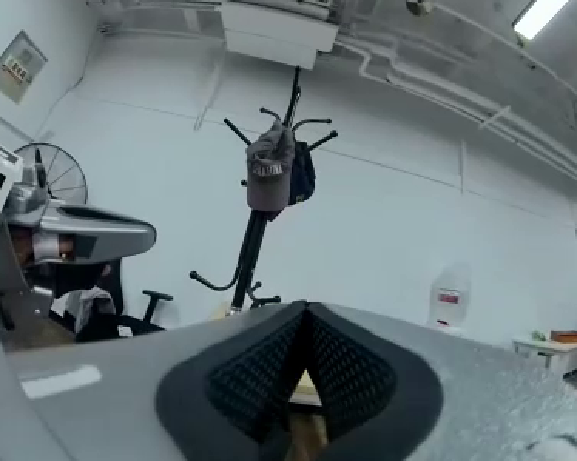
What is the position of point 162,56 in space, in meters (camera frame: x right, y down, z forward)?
(-1.386, -1.774, 1.890)

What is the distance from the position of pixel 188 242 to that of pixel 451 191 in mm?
2308

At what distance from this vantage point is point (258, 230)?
648 millimetres

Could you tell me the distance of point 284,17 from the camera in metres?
1.29

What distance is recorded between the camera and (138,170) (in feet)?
5.80

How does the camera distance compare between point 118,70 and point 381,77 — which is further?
point 118,70

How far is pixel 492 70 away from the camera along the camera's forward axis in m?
1.53

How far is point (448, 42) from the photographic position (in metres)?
1.51

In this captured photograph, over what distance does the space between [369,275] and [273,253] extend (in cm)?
75.2

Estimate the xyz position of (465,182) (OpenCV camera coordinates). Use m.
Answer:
(1.717, -0.410, 1.870)

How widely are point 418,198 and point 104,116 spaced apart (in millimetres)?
3093

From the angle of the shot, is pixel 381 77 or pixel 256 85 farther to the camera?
pixel 256 85

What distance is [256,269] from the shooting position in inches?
68.21

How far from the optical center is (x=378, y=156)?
1868 mm

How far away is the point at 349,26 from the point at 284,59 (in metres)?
0.64

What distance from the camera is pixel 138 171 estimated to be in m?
1.77

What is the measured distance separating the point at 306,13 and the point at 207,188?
1.57 meters

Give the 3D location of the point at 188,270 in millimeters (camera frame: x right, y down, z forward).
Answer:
(-738, 311, 1701)

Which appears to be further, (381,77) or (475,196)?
(475,196)

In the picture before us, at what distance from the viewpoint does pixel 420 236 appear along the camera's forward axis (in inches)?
70.71

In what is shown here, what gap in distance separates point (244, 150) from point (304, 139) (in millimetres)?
518
